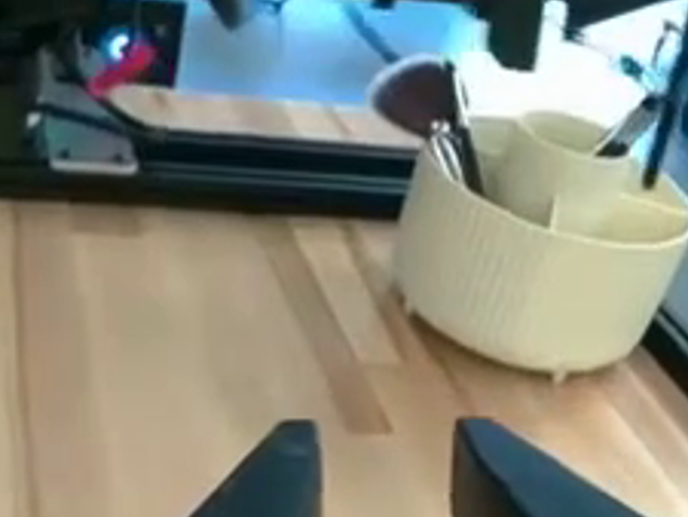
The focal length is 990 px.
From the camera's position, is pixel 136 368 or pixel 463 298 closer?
pixel 136 368

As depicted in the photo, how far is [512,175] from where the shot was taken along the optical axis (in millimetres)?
528

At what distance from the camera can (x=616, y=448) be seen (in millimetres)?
489

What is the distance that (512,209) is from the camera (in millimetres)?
528

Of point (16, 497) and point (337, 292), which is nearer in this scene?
point (16, 497)

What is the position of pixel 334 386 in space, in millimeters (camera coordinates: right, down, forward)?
(-5, 62, 481)

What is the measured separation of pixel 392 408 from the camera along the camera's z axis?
477 millimetres

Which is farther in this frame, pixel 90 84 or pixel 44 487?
pixel 90 84

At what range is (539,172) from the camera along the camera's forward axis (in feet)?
1.69

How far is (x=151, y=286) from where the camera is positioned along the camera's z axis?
1.703 ft

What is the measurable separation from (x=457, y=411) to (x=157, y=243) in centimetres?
19.4

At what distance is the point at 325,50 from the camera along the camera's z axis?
346.9 cm

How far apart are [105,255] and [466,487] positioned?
1.515 ft

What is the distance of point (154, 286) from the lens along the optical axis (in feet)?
1.71

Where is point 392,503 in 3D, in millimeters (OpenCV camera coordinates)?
(20, 104, 419)

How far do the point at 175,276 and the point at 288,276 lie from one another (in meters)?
0.07
